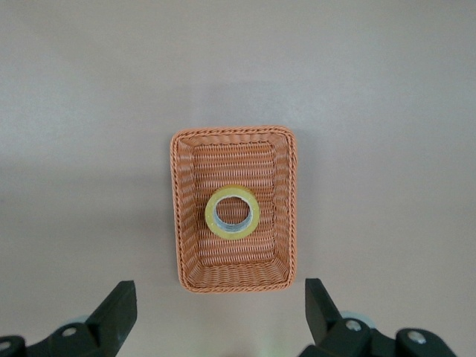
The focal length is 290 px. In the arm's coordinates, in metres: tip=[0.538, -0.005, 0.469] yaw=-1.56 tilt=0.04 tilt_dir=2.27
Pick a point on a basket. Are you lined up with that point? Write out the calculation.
Basket: at (180, 216)
Going straight down, the gripper lands at: (238, 177)
Gap right in the picture ≈ -0.117 m
Gap up in the picture ≈ -0.071 m
Picture right, in the arm's axes = (cos(yaw), sin(yaw)) = (cos(-1.56), sin(-1.56)) = (0.011, -1.000)
Picture up, in the arm's axes = (-sin(yaw), cos(yaw)) = (1.000, 0.011)
Move = gap right · picture right + gap up · picture up = -0.117 · (0.011, -1.000) + (-0.071) · (1.000, 0.011) = (-0.072, 0.116) m
Target = tip + move = (0.538, -0.005) + (-0.072, 0.116) = (0.466, 0.111) m
Distance to move = √((-0.072)² + 0.116²) = 0.137 m
Lined up (within 0.02 m)? 0.137 ≥ 0.02, so no
